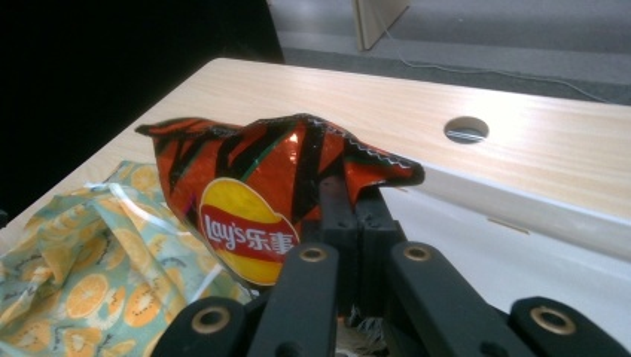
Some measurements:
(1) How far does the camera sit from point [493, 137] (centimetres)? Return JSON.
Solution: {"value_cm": 37.4}
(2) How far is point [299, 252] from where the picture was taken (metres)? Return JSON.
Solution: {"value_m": 0.071}
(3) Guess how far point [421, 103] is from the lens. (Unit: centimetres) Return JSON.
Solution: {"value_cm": 44.2}
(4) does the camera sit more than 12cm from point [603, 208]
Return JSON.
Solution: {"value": true}
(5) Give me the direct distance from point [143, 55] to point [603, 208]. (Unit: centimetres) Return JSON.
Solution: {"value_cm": 139.1}
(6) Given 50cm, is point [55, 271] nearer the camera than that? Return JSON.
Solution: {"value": true}
